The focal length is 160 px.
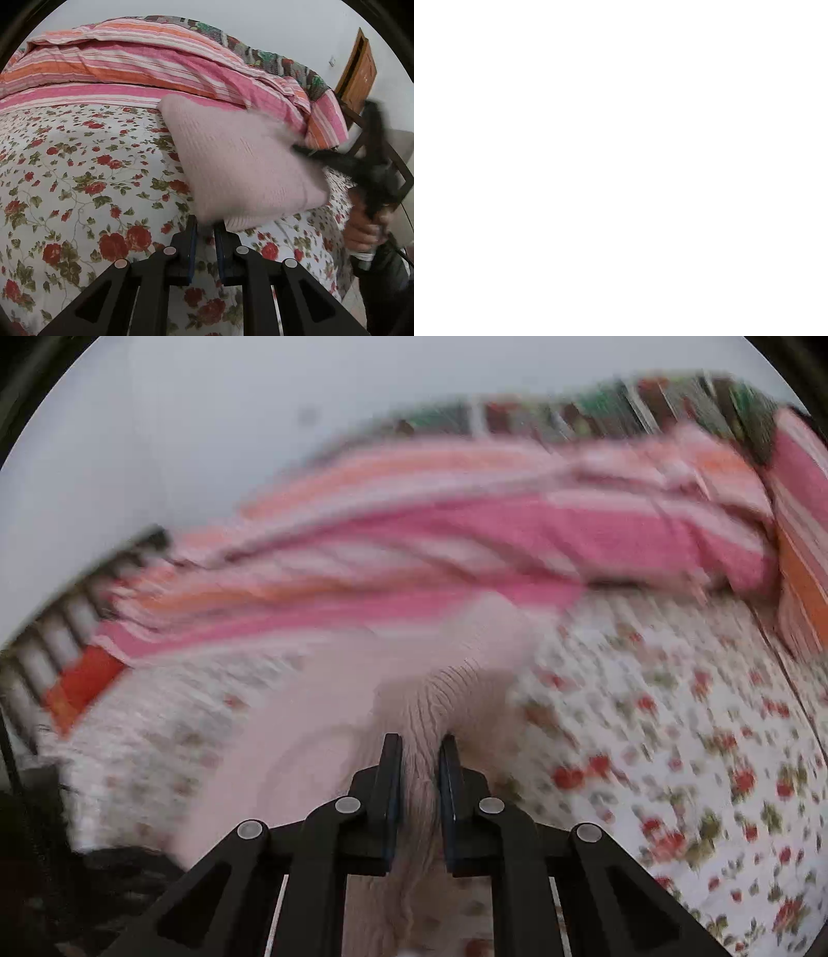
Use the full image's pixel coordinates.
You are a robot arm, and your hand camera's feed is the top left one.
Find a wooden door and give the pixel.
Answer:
(360, 72)

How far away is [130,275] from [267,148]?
0.192 meters

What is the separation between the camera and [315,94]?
0.486m

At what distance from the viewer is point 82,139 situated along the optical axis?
0.160m

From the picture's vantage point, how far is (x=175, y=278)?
0.065m

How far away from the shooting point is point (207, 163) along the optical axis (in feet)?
0.447

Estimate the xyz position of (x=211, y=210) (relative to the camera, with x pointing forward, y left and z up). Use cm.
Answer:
(11.3, -0.5, -2.2)

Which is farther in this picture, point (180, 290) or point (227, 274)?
point (180, 290)

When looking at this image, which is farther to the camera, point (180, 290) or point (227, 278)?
point (180, 290)

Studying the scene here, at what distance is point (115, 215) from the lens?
0.109 m

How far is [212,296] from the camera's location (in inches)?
3.57

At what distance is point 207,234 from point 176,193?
0.163ft

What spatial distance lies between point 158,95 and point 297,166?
0.326 metres

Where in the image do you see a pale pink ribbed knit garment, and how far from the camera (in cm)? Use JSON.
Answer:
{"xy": [243, 166], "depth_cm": 14.0}

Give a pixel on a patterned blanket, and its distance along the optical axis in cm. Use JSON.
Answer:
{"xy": [259, 54], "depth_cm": 46.8}

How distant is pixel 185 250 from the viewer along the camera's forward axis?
0.079 m

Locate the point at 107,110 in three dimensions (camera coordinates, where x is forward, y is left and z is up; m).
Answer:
(0.241, 0.184, 0.131)

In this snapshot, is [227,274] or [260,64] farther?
[260,64]

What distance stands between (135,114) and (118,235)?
242mm

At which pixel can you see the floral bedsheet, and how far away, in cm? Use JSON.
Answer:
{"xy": [77, 181], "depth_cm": 11.5}

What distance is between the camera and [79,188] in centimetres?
11.0
